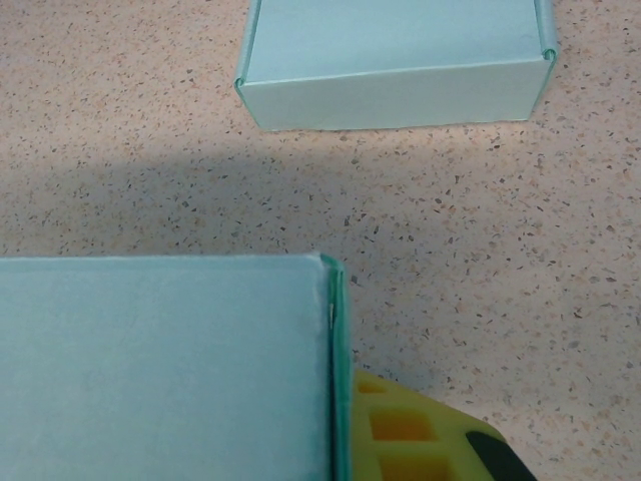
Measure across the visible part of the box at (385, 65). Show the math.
Real size ≈ 15.0 cm
Edges: (238, 65), (553, 65)
Size in pixels = 553 - 238 = 315 px
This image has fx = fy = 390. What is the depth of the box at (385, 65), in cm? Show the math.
Distance from the camera = focal length · real size / size in pixels = 390 · 15.0 / 315 = 18.6 cm
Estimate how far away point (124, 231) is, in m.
0.234
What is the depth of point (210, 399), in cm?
5.4
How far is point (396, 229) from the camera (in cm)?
20.0
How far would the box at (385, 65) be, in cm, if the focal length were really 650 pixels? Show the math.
Distance from the camera = focal length · real size / size in pixels = 650 · 15.0 / 315 = 31.0 cm
